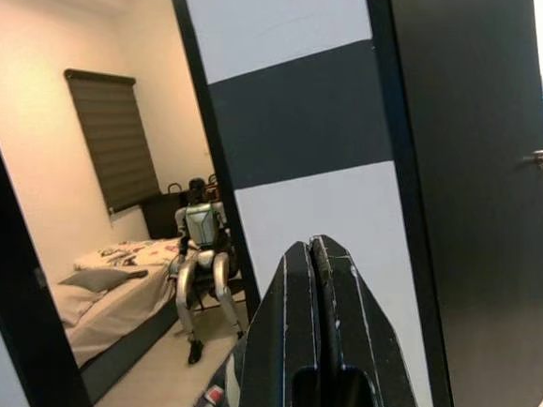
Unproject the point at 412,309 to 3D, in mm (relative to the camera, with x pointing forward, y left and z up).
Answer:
(771, -288, -216)

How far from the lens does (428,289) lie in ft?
2.469

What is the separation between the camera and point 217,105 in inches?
29.89

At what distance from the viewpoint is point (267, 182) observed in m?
0.771

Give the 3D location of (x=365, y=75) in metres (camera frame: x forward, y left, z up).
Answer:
(0.675, -0.167, 0.229)

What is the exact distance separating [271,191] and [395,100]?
0.953ft

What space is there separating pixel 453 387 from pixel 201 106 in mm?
807

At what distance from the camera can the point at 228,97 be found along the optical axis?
75.2 centimetres

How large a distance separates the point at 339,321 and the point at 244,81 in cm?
71.5

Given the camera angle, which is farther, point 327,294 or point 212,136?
point 212,136

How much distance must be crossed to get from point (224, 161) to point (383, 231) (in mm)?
346

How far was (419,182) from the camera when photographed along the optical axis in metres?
0.706

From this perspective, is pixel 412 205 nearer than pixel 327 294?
No

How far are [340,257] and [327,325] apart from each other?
23mm

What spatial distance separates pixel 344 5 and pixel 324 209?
372 mm

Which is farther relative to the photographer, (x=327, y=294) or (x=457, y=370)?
(x=457, y=370)

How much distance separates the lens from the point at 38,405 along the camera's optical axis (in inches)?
42.61

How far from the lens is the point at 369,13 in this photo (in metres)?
0.647

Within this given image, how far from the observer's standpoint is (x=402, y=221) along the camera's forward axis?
0.728 meters

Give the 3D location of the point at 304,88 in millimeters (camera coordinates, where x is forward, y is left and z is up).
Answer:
(707, -61, 214)

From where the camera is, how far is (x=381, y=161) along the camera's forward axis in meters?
0.707
